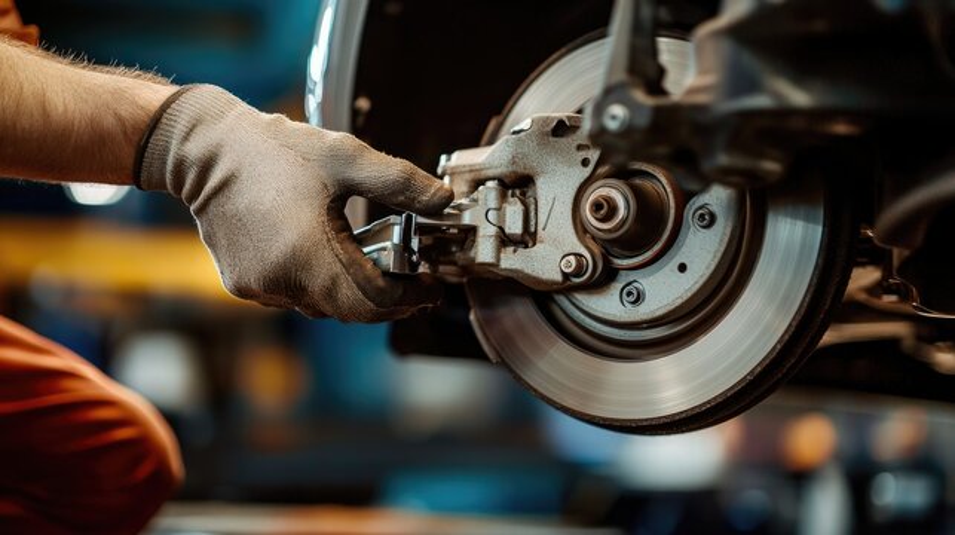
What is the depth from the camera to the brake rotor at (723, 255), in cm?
96.5
